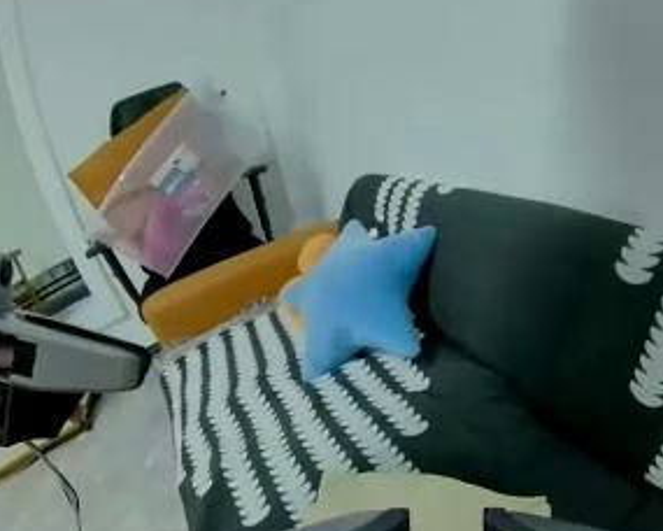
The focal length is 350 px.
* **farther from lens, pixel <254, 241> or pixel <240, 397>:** Pixel <254, 241>.
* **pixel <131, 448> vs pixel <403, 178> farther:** Pixel <131, 448>.
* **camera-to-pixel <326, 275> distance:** 0.673 m.
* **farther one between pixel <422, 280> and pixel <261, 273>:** Pixel <261, 273>.
